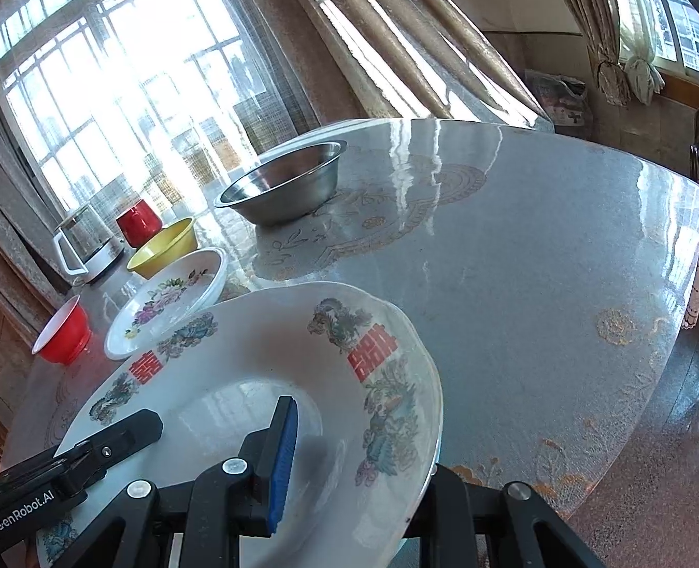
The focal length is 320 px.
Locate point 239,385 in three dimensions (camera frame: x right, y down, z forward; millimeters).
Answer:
(-62, 56, 165)

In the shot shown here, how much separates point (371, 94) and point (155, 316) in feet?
3.153

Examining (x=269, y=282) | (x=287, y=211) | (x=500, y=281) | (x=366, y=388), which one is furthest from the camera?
(x=287, y=211)

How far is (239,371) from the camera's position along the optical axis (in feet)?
0.554

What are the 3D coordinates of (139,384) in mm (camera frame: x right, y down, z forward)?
(-130, 59, 159)

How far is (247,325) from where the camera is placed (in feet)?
0.576

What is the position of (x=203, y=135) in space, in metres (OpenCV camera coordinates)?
(-0.502, -0.545, 0.963)

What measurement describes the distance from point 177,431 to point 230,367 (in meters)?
0.051

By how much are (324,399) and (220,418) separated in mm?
65

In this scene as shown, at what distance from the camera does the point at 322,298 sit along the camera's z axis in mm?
156

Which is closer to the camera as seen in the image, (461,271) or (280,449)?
(280,449)

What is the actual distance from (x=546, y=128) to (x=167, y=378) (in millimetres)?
1662

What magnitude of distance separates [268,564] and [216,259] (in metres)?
0.269

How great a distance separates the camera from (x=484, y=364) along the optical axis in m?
0.143

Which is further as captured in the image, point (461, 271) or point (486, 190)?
point (486, 190)

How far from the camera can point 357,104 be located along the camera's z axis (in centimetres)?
102.0

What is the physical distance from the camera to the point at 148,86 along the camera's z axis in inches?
33.73

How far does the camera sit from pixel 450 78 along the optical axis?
3.257 ft

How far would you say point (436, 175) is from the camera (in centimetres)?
33.4

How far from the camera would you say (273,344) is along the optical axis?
0.545 feet

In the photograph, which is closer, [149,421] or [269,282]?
[149,421]

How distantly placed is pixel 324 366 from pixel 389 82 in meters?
1.032

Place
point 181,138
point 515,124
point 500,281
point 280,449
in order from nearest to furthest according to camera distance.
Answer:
1. point 280,449
2. point 500,281
3. point 181,138
4. point 515,124
